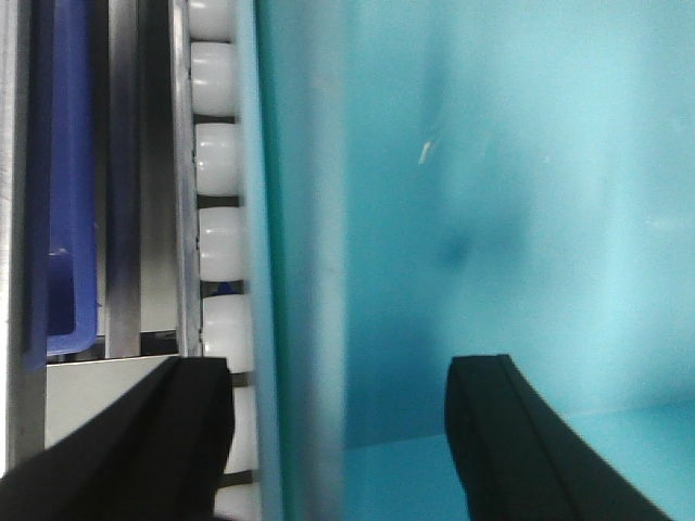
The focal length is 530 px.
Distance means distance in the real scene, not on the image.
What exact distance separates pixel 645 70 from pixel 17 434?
0.280 meters

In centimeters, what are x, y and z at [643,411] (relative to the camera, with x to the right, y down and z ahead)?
(12.6, 7.1, 22.1)

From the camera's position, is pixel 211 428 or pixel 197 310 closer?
pixel 211 428

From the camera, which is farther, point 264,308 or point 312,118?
point 264,308

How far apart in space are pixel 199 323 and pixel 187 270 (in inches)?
0.90

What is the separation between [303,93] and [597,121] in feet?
0.488

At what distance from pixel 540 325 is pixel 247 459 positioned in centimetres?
12.6

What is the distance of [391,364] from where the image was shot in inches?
8.05

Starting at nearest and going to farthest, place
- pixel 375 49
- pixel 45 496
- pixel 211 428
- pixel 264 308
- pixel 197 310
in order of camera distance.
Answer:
pixel 45 496
pixel 211 428
pixel 264 308
pixel 375 49
pixel 197 310

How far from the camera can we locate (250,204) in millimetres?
120

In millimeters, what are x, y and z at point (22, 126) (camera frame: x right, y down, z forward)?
(-125, -44, 218)

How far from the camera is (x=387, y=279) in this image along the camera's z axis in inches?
7.82

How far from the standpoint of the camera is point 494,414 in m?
0.089

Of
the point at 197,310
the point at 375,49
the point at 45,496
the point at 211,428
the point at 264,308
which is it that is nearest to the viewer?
the point at 45,496

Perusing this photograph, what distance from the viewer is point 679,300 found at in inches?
8.52

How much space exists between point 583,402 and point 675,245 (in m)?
0.071

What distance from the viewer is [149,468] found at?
0.079m

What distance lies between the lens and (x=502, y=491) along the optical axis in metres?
0.073

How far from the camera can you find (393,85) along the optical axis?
19.1 centimetres

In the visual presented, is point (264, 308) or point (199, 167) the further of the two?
point (199, 167)

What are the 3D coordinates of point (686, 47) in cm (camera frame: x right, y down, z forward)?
(13.2, -7.1, 20.2)

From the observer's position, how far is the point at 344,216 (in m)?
0.195

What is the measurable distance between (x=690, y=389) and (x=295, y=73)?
21.8cm
